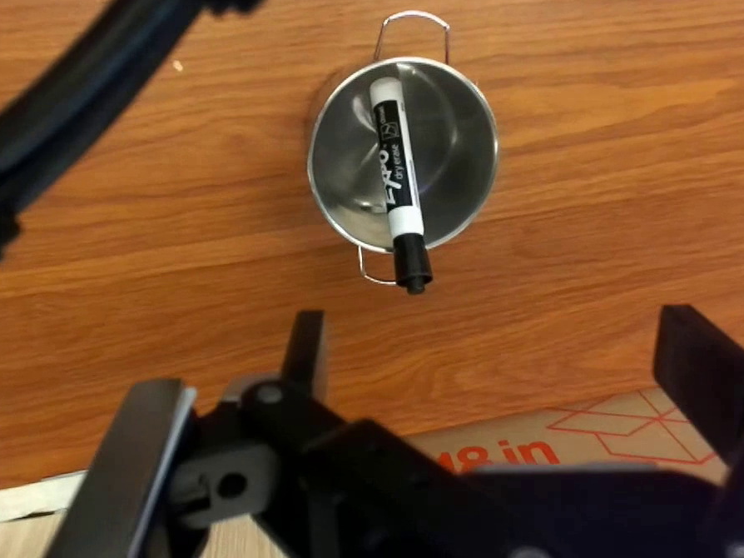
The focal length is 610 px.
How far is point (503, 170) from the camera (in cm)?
38.8
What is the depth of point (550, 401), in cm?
46.3
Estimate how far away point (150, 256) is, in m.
0.371
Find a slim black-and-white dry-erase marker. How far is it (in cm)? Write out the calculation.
Location: (385, 90)
Opposite edges: (382, 77), (416, 293)
Apparent size = sqrt((416 - 382)^2 + (293 - 77)^2) = 219 px
True size: about 12.1 cm
Depth = focal length * true size / apparent size = 610 * 12.1 / 219 = 33.7 cm
